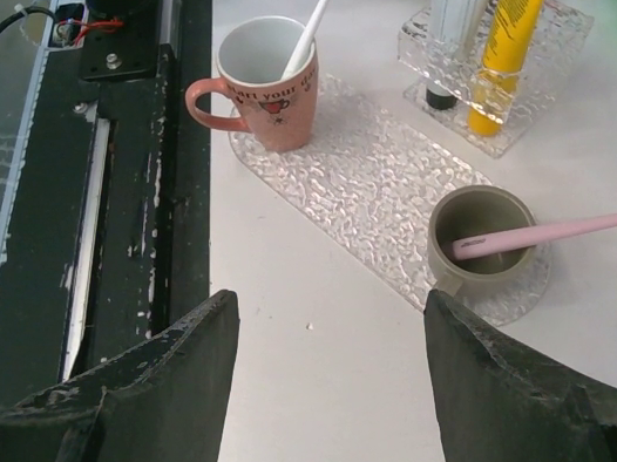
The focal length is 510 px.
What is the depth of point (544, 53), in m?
0.35
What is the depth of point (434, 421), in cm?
31.8
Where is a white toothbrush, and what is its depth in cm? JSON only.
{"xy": [300, 52], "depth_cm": 35.0}
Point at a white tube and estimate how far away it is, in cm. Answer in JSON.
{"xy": [455, 14], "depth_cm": 34.1}
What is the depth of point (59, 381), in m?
0.34
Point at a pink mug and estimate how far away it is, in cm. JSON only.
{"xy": [272, 101], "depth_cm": 34.3}
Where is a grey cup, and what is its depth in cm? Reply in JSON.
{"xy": [476, 210], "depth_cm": 33.7}
